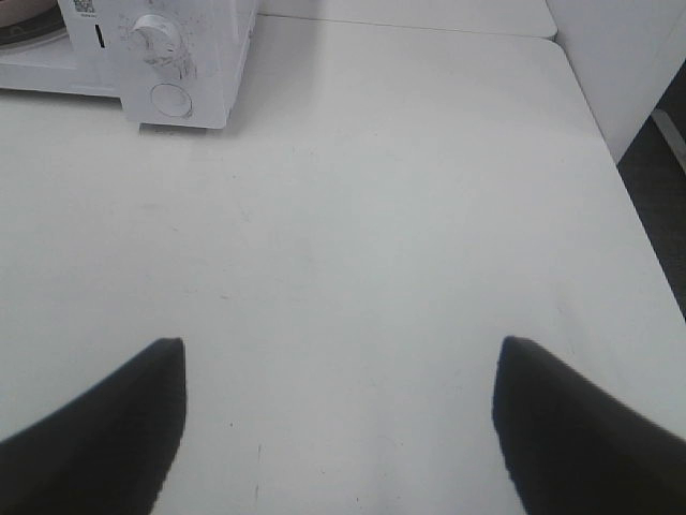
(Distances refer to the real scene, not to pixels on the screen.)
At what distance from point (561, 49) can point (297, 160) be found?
393mm

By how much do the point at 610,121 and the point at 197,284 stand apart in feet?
1.48

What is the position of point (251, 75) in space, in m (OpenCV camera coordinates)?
(-0.101, -0.178, 0.595)

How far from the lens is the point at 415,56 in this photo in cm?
64.4

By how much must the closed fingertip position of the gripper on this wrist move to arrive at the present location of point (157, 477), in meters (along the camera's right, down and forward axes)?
(-0.035, 0.015, -0.018)

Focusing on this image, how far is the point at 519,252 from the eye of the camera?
18.04 inches

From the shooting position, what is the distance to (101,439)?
79 millimetres

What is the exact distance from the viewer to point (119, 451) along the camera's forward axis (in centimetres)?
8.6

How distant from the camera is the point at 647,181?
1.61 m

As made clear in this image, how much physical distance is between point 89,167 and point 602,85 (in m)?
0.53

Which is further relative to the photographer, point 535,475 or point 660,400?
point 660,400

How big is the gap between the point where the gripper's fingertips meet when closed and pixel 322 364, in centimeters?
26.5

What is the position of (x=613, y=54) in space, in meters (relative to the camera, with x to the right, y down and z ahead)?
(0.284, -0.191, 0.566)

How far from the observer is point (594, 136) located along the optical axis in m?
0.57

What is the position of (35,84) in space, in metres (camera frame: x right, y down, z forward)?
(-0.270, -0.134, 0.477)

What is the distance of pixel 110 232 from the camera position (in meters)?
0.44

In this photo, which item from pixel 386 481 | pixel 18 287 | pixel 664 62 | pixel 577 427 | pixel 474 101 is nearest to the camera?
pixel 577 427

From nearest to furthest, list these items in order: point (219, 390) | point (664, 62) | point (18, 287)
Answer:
point (219, 390) → point (18, 287) → point (664, 62)

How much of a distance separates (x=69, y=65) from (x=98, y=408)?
1.521 ft

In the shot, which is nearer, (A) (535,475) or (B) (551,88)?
(A) (535,475)

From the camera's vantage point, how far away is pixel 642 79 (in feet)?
1.71

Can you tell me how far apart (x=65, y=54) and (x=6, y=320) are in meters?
0.25

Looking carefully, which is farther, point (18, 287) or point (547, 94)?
point (547, 94)

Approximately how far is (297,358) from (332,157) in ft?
0.71

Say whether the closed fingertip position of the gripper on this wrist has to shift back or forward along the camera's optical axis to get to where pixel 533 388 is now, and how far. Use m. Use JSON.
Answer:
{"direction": "back", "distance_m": 0.019}

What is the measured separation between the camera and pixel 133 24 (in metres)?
0.43

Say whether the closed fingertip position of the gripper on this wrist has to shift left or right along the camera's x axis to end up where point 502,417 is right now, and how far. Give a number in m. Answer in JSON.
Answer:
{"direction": "right", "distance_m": 0.034}
